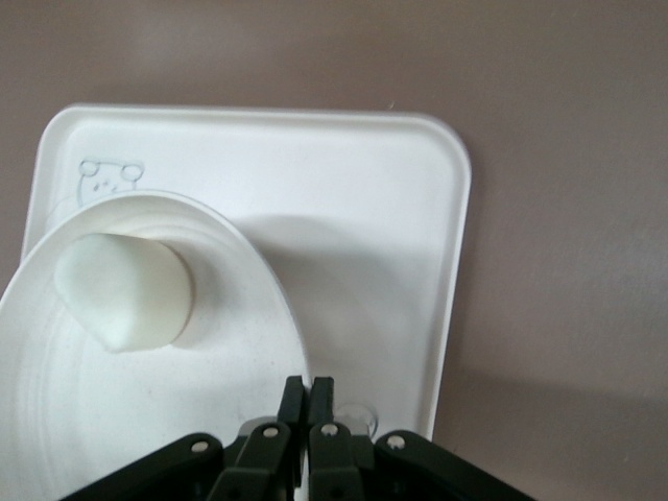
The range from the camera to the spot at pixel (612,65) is 20.1 centimetres.
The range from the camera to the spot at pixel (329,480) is 8.9 centimetres.
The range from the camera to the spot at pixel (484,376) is 20.9 centimetres.
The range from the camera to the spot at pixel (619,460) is 19.0 centimetres.
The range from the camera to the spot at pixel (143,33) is 29.3 centimetres.
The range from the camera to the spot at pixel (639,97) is 19.6 centimetres.
